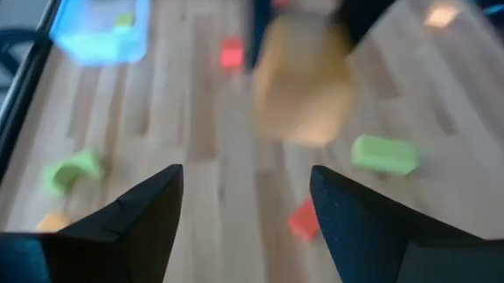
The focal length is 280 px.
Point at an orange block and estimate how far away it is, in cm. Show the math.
Location: (303, 219)
Endpoints: (296, 210), (317, 230)
Size in the image = sqrt((317 - 296)**2 + (230 - 210)**2) = 29 px
Real size ~ 2.9 cm
Distance = focal length * real size / size in the image = 280 * 2.9 / 29 = 28.0 cm
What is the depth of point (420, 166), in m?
0.34
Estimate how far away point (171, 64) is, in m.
0.45
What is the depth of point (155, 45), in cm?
47.1
